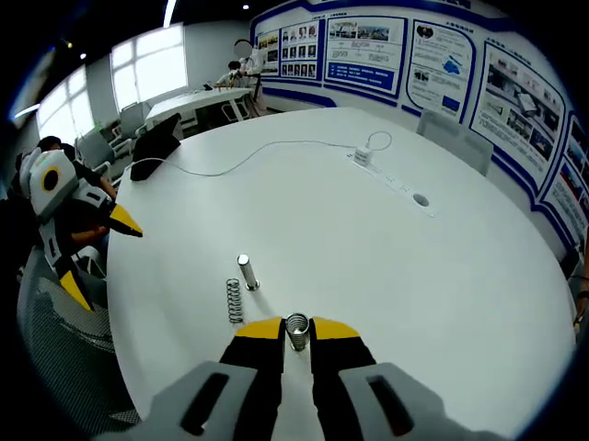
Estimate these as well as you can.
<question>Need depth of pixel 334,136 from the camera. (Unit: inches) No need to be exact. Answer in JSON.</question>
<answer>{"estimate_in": 22}</answer>
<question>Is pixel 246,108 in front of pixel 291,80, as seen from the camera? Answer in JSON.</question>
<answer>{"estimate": true}</answer>
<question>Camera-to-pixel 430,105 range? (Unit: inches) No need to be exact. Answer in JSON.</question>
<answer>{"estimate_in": 52}</answer>
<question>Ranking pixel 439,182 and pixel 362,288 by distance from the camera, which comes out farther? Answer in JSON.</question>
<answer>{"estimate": "pixel 439,182"}</answer>
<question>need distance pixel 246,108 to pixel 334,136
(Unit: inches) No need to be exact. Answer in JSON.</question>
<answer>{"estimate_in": 79}</answer>
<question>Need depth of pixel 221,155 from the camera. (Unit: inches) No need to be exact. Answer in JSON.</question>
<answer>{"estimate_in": 18}</answer>
